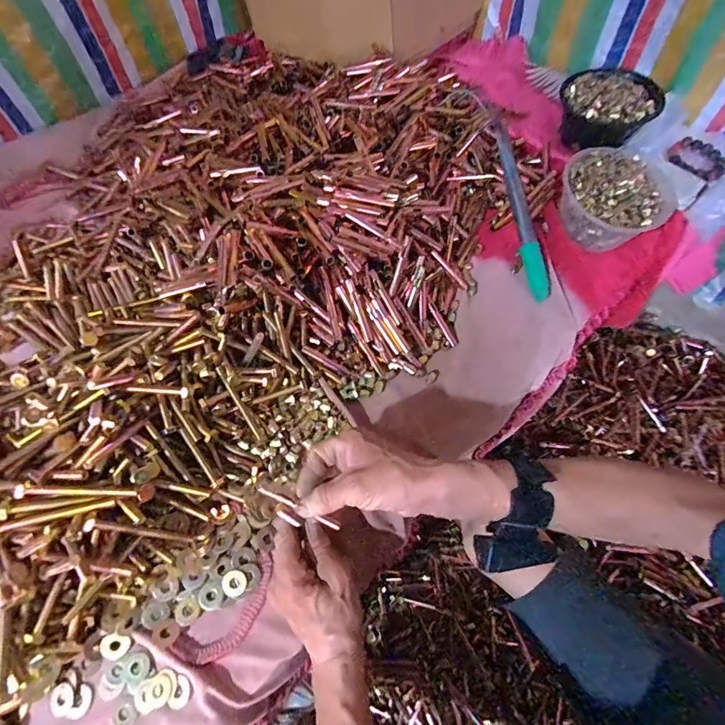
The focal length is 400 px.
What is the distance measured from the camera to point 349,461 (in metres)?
0.38

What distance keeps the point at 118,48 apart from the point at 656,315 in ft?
4.51

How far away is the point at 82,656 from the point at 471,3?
1.26 m

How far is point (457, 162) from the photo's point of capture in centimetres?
68.1

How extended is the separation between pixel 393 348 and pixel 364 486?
22.9cm

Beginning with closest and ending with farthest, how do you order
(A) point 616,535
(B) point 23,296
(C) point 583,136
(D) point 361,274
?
1. (A) point 616,535
2. (D) point 361,274
3. (B) point 23,296
4. (C) point 583,136

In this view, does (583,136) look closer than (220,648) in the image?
No

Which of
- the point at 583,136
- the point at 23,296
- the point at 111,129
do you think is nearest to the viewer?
the point at 23,296

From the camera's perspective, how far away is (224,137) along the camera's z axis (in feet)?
2.34

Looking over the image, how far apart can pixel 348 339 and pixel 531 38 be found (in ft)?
2.54

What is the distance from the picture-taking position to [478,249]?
64.7 centimetres

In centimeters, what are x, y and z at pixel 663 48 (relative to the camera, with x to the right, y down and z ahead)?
(51.5, -53.7, 68.9)

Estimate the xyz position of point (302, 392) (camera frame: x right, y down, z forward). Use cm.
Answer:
(-7.8, 3.9, 52.7)

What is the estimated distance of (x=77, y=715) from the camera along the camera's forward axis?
376 millimetres

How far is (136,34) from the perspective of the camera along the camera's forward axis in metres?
0.83

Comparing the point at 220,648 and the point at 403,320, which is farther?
the point at 403,320

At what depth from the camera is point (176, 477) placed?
442mm

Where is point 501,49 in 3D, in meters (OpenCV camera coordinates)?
(0.303, -0.683, 0.879)

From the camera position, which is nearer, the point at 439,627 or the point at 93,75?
the point at 439,627

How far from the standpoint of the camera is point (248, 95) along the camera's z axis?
0.81m

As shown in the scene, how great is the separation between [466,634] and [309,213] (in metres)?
0.74

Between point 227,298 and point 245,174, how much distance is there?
0.26 m

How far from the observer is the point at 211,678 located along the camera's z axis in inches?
15.22
